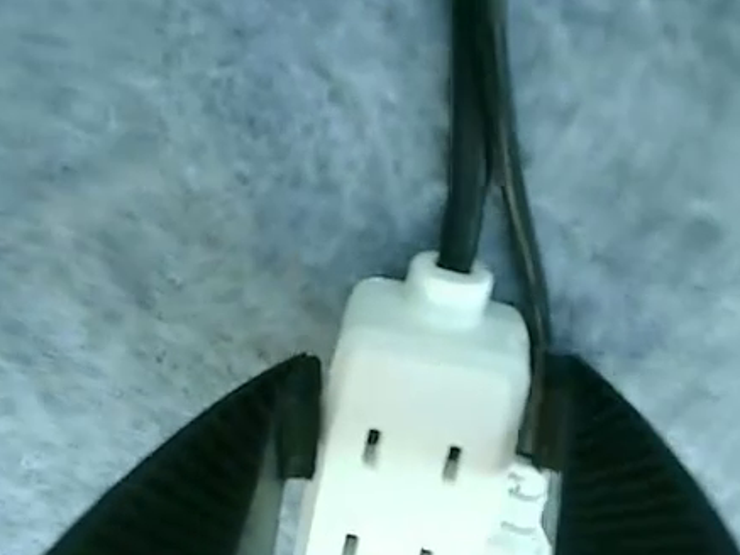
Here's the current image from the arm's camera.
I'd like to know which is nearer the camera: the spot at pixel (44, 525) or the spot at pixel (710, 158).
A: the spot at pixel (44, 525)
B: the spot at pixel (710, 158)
B
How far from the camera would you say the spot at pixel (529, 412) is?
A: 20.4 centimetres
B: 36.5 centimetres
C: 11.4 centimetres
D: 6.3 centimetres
C
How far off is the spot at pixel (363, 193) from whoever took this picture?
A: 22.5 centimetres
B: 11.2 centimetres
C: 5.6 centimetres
B
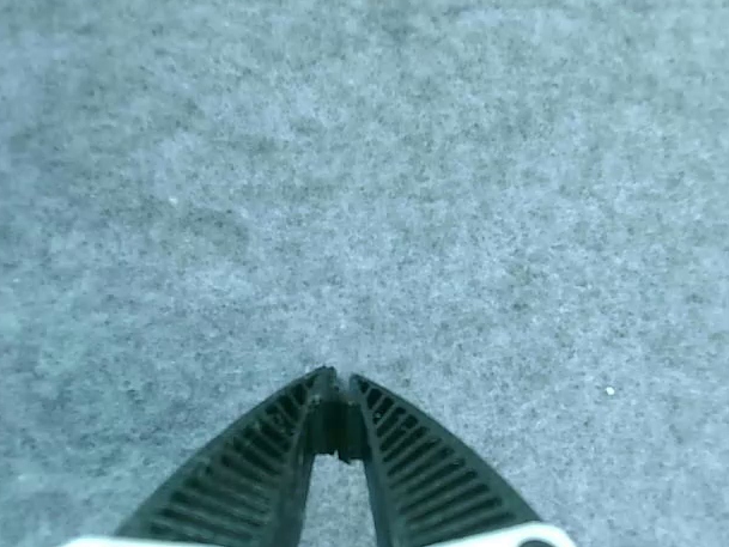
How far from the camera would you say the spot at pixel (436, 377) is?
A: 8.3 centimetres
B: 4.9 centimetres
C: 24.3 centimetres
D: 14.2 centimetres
D
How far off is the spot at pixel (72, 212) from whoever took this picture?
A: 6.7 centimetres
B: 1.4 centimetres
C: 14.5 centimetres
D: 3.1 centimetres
C
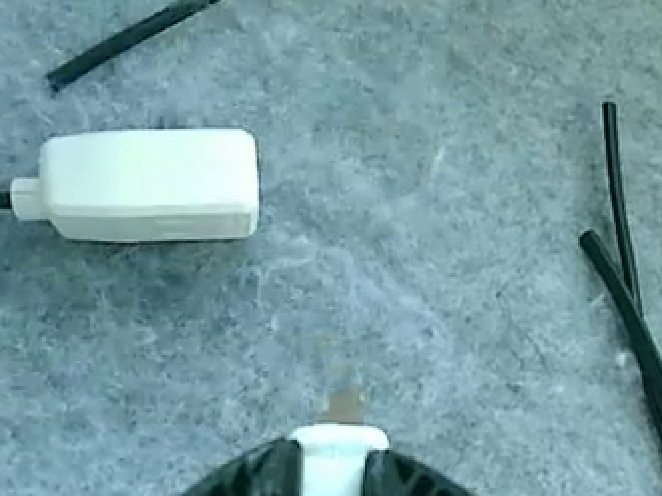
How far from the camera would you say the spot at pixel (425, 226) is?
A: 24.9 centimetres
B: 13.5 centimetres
A
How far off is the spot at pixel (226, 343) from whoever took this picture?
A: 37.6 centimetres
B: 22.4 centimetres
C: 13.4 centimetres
B
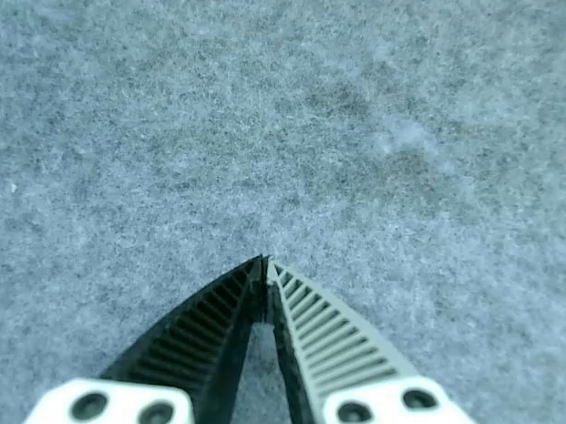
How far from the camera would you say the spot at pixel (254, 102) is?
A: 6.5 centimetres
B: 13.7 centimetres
B
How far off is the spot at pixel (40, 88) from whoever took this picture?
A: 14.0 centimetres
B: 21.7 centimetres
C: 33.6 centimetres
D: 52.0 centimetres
A
